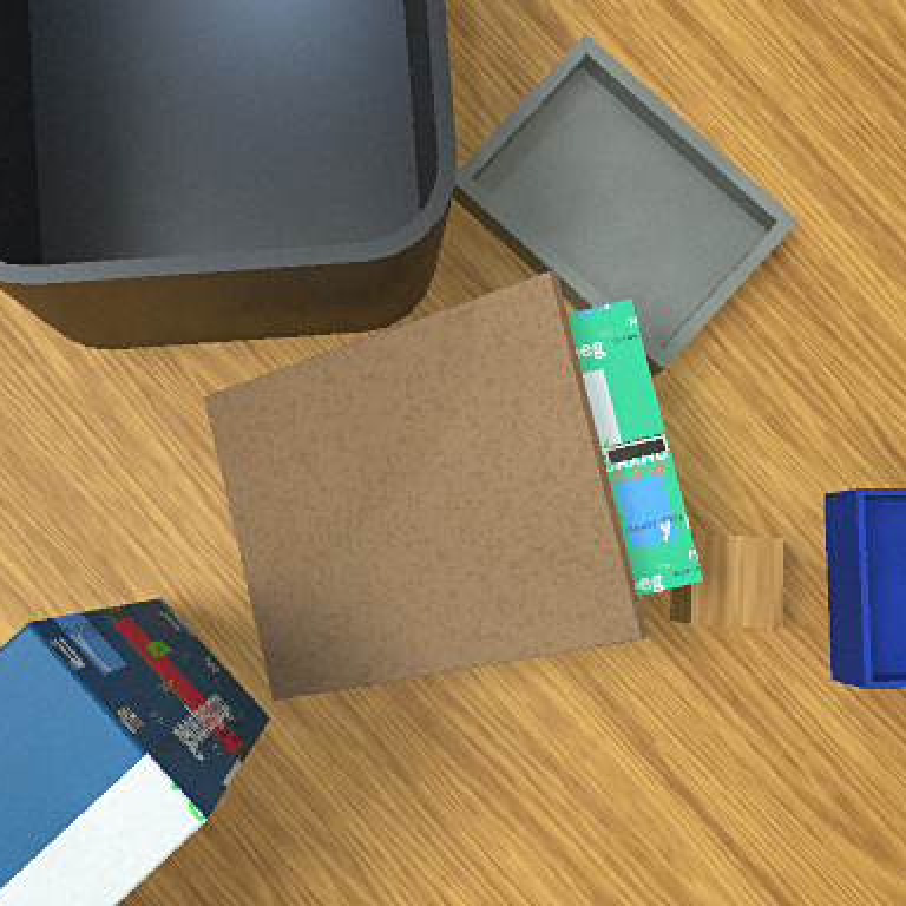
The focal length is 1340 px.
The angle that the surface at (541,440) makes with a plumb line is 53 degrees.
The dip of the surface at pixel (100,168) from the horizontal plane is 0 degrees.
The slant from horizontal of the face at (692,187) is 1 degree.
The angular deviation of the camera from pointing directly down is 6 degrees.
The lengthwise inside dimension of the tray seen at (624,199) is 3.6 inches.
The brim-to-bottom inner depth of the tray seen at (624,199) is 0.5 inches.
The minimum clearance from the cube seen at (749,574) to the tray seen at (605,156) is 2.3 inches.
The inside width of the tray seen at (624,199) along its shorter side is 2.5 inches.
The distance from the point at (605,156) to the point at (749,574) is 6.3 inches.
